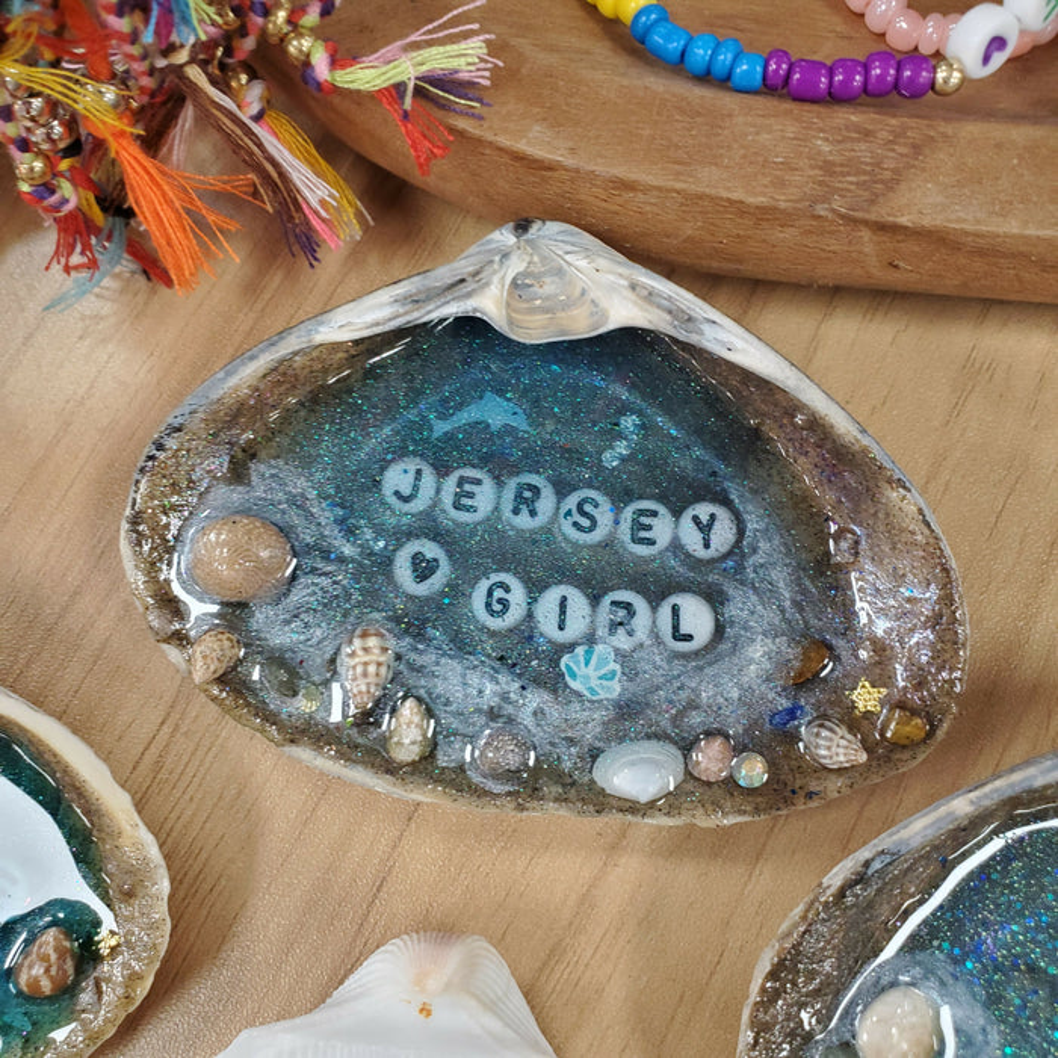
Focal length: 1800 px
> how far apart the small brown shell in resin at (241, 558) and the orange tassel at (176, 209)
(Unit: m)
approx. 0.044 m
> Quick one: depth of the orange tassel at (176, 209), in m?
approx. 0.220 m
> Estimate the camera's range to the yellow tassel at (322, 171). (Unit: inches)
approx. 9.1 in
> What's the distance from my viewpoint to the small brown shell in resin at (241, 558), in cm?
approx. 22.1 cm
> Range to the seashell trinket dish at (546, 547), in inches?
approx. 9.0 in
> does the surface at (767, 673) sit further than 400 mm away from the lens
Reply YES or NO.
NO
